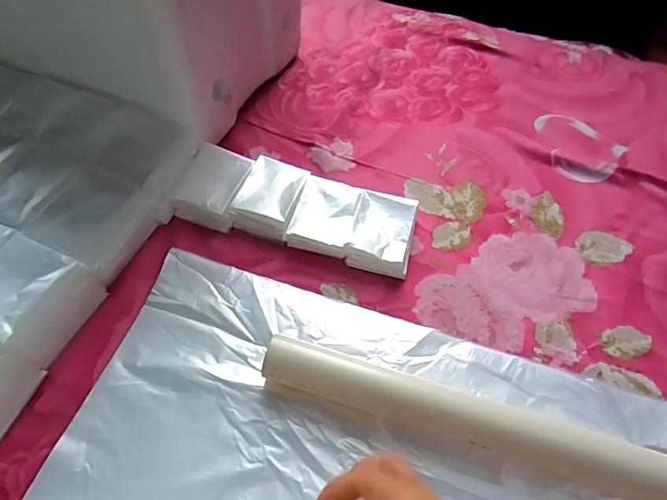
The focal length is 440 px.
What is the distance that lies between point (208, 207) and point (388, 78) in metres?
0.342

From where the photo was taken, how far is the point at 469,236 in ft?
1.622

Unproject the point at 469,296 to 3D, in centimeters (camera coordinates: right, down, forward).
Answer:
(14.0, 4.8, 45.2)

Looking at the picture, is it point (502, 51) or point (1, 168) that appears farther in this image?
point (502, 51)

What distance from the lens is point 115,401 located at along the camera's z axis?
0.375m

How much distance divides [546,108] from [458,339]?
393mm

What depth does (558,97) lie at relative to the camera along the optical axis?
638 millimetres

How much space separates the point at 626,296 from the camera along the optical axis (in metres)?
0.461

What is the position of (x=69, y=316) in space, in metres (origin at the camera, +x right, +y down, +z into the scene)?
(-0.237, 0.060, 0.394)

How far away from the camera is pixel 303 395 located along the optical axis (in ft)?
1.250

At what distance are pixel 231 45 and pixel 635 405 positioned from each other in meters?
0.543

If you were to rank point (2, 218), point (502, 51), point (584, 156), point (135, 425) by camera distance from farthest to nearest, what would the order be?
point (502, 51) > point (584, 156) > point (2, 218) > point (135, 425)

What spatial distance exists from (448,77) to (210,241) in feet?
1.409

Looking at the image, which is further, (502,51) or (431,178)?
(502,51)

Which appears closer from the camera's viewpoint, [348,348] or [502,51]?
[348,348]

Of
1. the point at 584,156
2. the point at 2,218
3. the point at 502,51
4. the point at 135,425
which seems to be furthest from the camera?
the point at 502,51

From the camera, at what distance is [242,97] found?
21.94 inches

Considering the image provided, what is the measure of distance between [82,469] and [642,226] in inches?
24.01

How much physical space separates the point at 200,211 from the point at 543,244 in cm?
37.9

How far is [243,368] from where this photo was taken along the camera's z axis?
1.302 ft

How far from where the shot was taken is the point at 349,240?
1.476ft

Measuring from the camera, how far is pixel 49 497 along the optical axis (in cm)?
33.3

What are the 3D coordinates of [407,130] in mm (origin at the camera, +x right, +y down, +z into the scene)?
(98, -158, 584)
